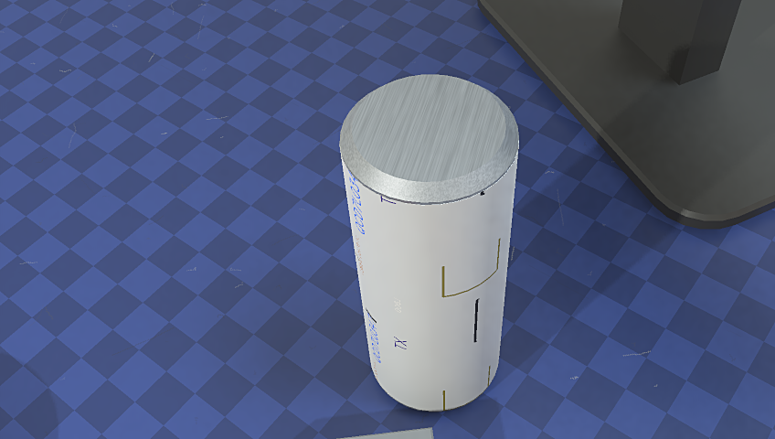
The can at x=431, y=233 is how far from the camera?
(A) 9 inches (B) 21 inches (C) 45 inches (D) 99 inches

A

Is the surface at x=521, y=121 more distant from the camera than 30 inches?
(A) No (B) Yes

A

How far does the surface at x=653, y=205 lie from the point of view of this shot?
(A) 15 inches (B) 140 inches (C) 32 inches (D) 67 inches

A

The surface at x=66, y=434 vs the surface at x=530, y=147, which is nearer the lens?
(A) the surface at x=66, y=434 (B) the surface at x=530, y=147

A

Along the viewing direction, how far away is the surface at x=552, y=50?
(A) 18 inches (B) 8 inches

A

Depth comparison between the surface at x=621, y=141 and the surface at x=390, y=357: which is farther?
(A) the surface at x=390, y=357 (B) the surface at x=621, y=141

B

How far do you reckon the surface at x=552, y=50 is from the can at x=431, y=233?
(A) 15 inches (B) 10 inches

B

